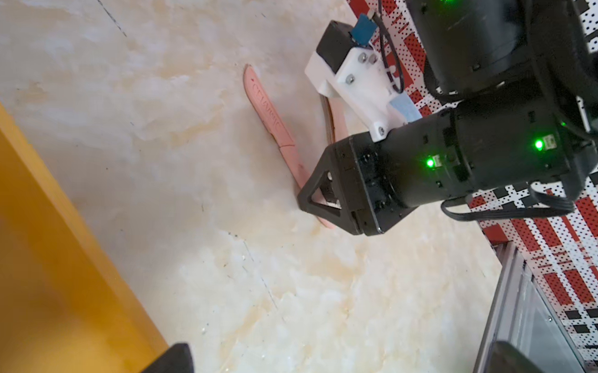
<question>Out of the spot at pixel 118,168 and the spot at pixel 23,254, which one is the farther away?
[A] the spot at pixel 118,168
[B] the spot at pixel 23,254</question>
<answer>A</answer>
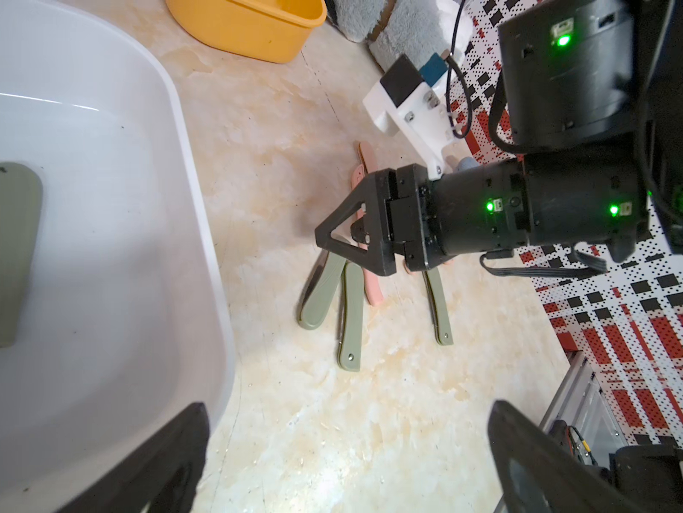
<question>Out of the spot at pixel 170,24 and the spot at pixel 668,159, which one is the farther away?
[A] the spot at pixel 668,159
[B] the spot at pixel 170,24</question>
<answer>B</answer>
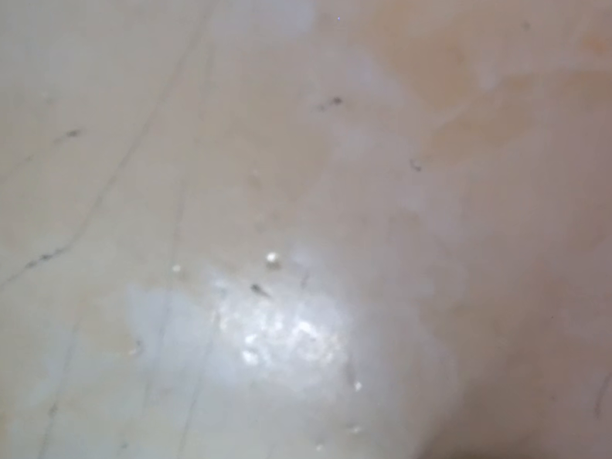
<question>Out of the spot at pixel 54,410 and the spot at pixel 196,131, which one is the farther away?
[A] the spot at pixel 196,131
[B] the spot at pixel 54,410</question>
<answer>B</answer>
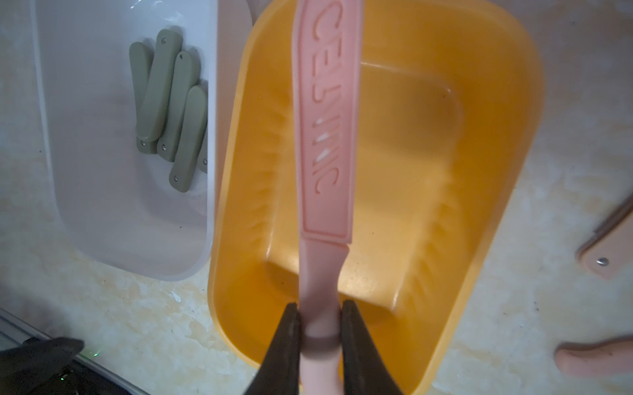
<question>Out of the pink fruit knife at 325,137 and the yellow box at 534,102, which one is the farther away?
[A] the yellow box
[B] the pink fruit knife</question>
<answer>A</answer>
